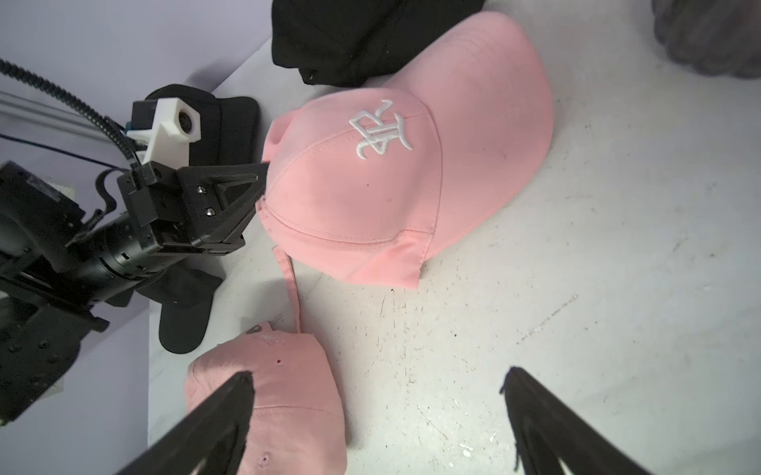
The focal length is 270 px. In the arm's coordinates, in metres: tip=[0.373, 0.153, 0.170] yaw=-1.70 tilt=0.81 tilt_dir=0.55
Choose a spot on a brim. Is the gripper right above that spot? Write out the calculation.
Brim: pixel (477, 76)
Going straight down, the gripper lands at: (479, 320)
Gap right in the picture ≈ 0.021 m
Gap up in the picture ≈ 0.159 m
Picture right, in the arm's axes = (cos(yaw), sin(yaw)) = (cos(-1.70), sin(-1.70)) = (-0.129, -0.992)
Picture up, in the arm's axes = (-sin(yaw), cos(yaw)) = (0.992, -0.129)
Move = gap right · picture right + gap up · picture up = 0.021 · (-0.129, -0.992) + 0.159 · (0.992, -0.129) = (0.155, -0.041) m
Target = tip + move = (0.373, 0.153) + (0.155, -0.041) = (0.528, 0.112) m
Distance to move = √(0.155² + (-0.041)²) = 0.160 m
Lined up (within 0.02 m)? 0.160 ≥ 0.02, so no
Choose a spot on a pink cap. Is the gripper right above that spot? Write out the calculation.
Pink cap: pixel (397, 162)
Going straight down, the gripper lands at: (479, 320)
Gap right in the picture ≈ -0.026 m
Gap up in the picture ≈ 0.104 m
Picture right, in the arm's axes = (cos(yaw), sin(yaw)) = (cos(-1.70), sin(-1.70)) = (-0.129, -0.992)
Picture up, in the arm's axes = (-sin(yaw), cos(yaw)) = (0.992, -0.129)
Move = gap right · picture right + gap up · picture up = -0.026 · (-0.129, -0.992) + 0.104 · (0.992, -0.129) = (0.107, 0.012) m
Target = tip + move = (0.373, 0.153) + (0.107, 0.012) = (0.480, 0.165) m
Distance to move = √(0.107² + 0.012²) = 0.108 m
Lined up (within 0.02 m)? 0.108 ≥ 0.02, so no
